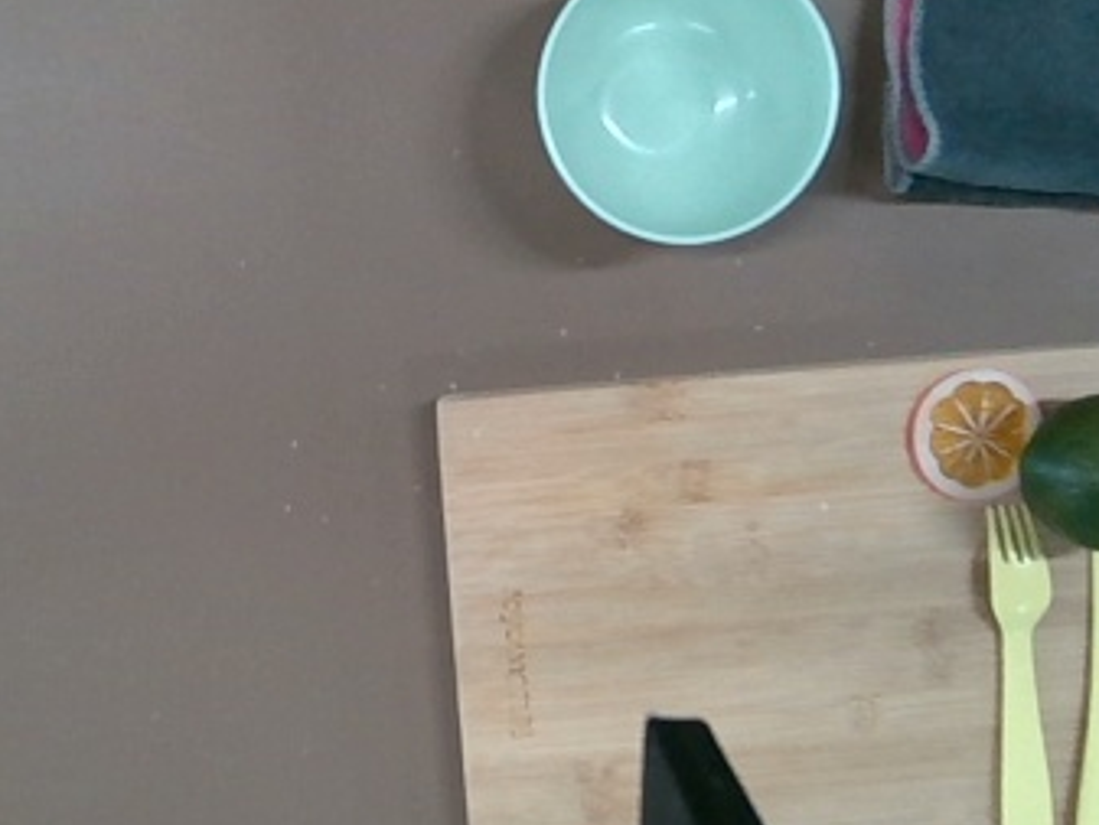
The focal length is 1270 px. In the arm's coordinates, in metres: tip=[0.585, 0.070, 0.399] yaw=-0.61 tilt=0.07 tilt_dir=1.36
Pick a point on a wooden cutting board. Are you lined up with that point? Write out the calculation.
Wooden cutting board: at (725, 552)
Going straight down, the gripper lands at: (360, 377)
Gap right in the picture ≈ 0.160 m
Gap up in the picture ≈ -0.077 m
Picture right, in the arm's axes = (cos(yaw), sin(yaw)) = (cos(-0.61), sin(-0.61)) = (0.820, -0.573)
Picture up, in the arm's axes = (-sin(yaw), cos(yaw)) = (0.573, 0.820)
Move = gap right * picture right + gap up * picture up = 0.160 * (0.820, -0.573) + (-0.077) * (0.573, 0.820) = (0.087, -0.155) m
Goal = tip + move = (0.585, 0.070) + (0.087, -0.155) = (0.672, -0.085) m
Length of the move = sqrt(0.087^2 + (-0.155)^2) = 0.178 m
Lined up (within 0.02 m)? 0.178 >= 0.02, so no
